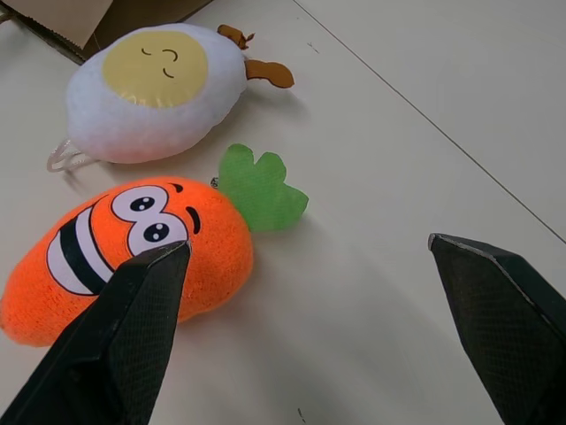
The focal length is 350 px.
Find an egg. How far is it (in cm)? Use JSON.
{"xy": [150, 95], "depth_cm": 16.8}
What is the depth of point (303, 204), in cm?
17.2
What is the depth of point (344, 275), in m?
0.179
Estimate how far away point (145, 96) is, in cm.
16.7
